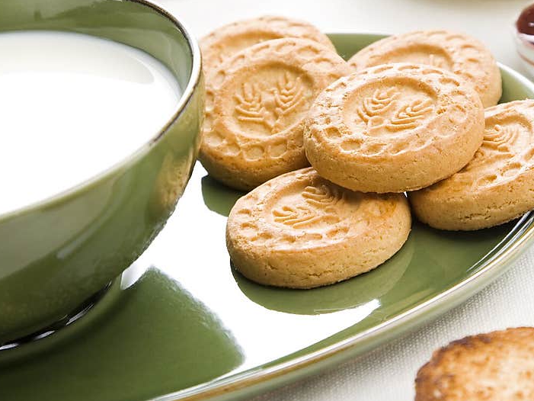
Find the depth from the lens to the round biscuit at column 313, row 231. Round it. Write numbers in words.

fifty-eight centimetres

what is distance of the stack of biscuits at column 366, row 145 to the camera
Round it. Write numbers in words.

fifty-nine centimetres

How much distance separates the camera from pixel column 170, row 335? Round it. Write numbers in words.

fifty-seven centimetres

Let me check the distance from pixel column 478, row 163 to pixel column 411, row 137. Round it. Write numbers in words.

three centimetres

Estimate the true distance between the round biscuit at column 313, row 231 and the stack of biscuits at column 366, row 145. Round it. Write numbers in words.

four centimetres

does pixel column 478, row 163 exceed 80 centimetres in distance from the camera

no

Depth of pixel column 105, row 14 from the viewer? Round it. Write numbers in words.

sixty-two centimetres

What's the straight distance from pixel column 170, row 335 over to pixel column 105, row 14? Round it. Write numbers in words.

thirteen centimetres

